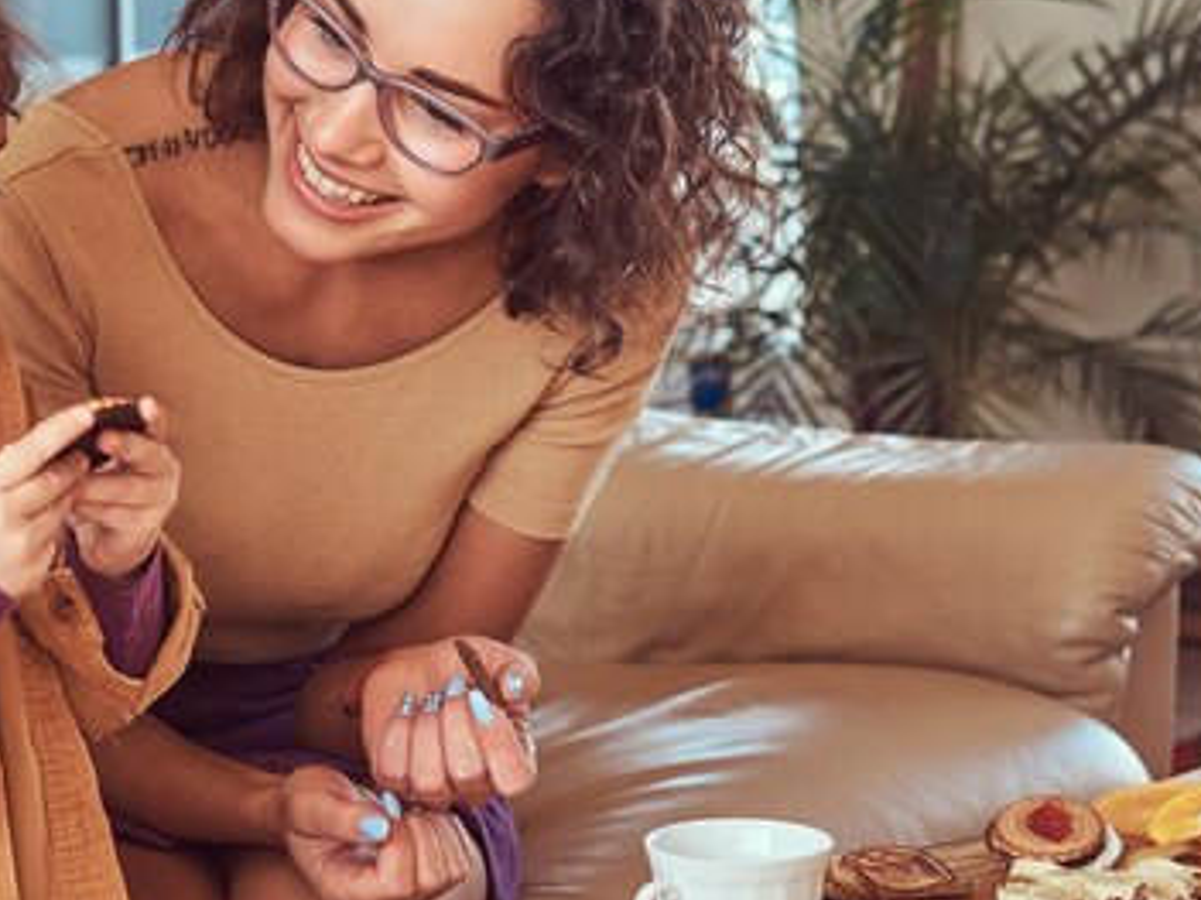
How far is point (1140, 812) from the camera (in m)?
1.89
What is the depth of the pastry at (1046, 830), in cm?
180.9
